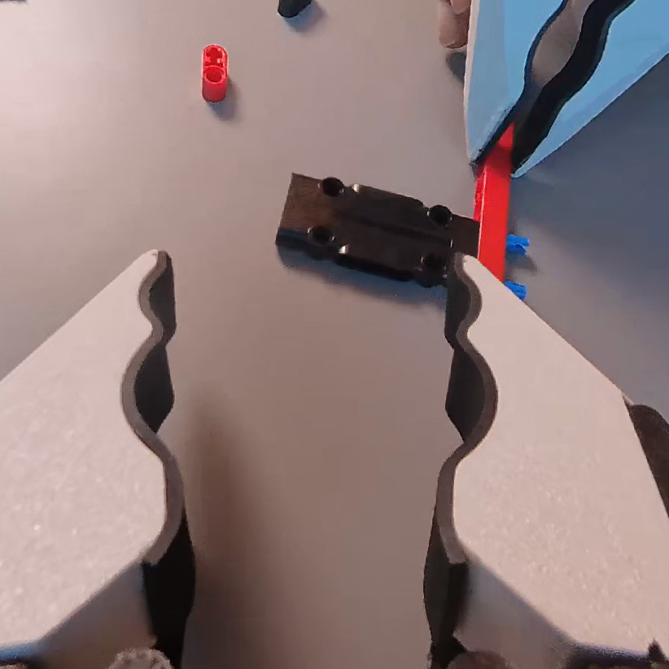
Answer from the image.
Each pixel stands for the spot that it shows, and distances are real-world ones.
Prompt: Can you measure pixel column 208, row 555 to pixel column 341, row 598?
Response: About 3.2 centimetres.

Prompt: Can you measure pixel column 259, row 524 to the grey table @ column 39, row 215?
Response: About 10.0 centimetres.

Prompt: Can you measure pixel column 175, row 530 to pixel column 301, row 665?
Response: About 8.9 centimetres.

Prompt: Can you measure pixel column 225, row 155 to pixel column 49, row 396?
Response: About 11.8 centimetres.

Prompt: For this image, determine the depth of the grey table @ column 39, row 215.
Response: About 17.2 centimetres.

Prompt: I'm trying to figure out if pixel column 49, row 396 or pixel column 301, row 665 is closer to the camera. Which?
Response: Pixel column 49, row 396.

